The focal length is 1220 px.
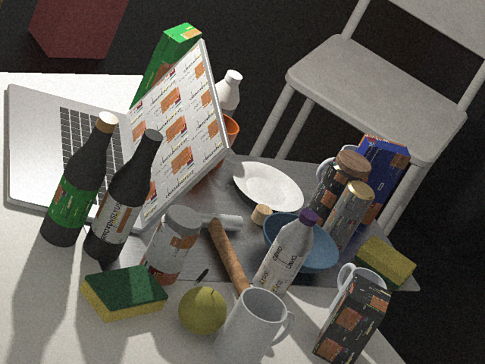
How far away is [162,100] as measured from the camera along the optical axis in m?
2.16

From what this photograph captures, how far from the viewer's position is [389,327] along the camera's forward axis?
3.22 metres

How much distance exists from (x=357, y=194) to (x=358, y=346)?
0.32 meters

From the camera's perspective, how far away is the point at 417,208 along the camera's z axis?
370.8 cm

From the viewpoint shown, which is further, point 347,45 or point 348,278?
point 347,45

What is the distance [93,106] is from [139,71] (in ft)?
5.05

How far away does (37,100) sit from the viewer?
2.16 metres

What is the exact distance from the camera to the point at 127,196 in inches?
71.81

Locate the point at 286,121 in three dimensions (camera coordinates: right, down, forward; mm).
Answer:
(142, -192, 3889)

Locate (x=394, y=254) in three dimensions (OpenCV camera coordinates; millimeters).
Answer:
(276, 132, 2213)

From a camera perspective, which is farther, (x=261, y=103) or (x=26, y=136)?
(x=261, y=103)

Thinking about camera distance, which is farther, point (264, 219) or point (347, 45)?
point (347, 45)

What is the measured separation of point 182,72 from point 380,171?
0.41m

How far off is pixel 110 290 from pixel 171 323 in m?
0.11

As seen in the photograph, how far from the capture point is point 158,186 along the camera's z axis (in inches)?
79.24

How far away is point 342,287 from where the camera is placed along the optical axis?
2.02 metres

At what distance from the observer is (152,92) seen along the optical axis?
2.21 m
